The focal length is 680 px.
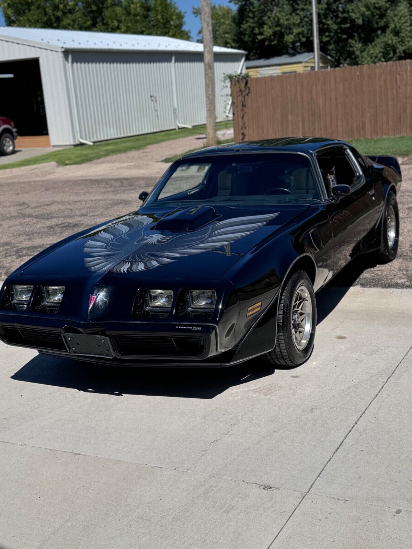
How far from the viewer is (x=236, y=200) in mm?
5574

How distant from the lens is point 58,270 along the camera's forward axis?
178 inches

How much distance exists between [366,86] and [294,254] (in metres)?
16.4

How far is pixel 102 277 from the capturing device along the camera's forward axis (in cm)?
426

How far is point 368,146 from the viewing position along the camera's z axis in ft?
57.7

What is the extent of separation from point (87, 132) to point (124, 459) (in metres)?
24.4

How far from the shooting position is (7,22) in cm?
7038

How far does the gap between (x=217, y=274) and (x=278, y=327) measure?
62 centimetres

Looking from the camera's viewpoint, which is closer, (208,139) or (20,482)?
(20,482)

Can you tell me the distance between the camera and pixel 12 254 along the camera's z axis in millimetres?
9008

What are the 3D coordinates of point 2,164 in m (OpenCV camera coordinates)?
(-6.76, -3.67, 22.58)

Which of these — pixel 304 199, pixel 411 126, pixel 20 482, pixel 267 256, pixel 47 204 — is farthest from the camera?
pixel 411 126

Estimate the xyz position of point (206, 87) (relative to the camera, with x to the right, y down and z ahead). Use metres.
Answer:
(0.01, -5.48, 19.91)

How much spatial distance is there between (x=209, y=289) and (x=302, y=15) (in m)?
44.1

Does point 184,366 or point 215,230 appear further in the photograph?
point 215,230

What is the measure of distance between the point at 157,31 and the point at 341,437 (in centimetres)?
7044

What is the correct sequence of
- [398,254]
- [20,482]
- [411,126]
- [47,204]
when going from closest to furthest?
[20,482] < [398,254] < [47,204] < [411,126]

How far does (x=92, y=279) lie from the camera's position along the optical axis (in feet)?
14.0

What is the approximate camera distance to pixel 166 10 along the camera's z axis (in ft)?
224

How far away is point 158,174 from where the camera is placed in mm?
17406

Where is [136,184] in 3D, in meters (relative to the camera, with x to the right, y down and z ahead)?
(-1.58, -2.04, 15.45)

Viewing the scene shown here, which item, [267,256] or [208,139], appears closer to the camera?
[267,256]

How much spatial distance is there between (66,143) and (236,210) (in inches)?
887
